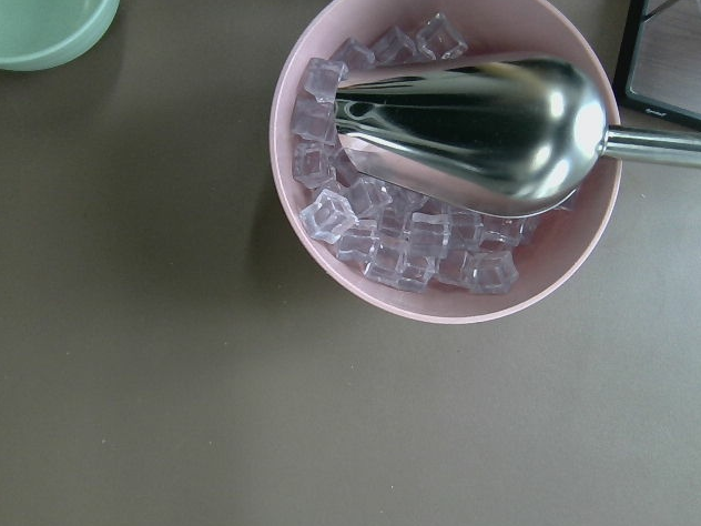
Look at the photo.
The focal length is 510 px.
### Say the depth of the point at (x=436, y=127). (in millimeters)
The point at (x=436, y=127) sits about 276 mm away.

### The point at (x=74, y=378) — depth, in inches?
It's about 13.6 in away.

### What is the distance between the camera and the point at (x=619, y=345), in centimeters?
That's 39.3 cm.

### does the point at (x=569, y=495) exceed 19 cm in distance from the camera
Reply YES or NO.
YES

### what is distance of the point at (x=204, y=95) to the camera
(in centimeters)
The point at (x=204, y=95) sits about 36.3 cm away.

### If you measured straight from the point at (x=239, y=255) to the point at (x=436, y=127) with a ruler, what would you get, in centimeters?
Somewhere around 16.6 cm.

